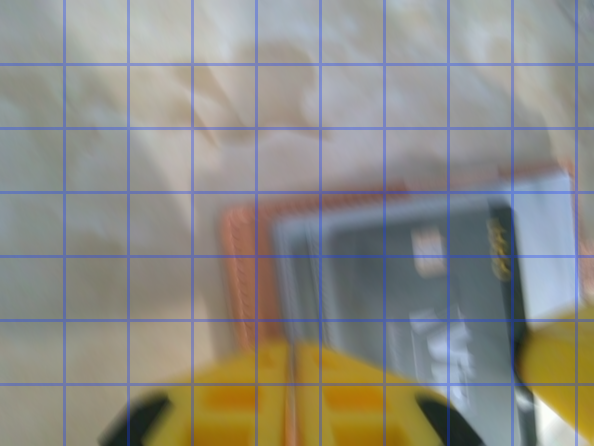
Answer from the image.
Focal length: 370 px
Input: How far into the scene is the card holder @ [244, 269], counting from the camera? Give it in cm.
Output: 9.6
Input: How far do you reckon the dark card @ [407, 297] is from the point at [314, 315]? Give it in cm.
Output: 2.6
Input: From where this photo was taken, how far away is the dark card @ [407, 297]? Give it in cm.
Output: 10.0
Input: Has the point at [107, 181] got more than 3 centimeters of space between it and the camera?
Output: Yes
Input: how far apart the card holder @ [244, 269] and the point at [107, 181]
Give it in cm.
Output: 3.9
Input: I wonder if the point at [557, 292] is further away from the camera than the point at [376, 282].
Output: Yes
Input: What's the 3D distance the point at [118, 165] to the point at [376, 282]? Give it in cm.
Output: 7.1
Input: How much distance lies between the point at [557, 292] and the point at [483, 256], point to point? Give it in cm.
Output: 5.4
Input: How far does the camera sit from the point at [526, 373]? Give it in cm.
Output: 10.3
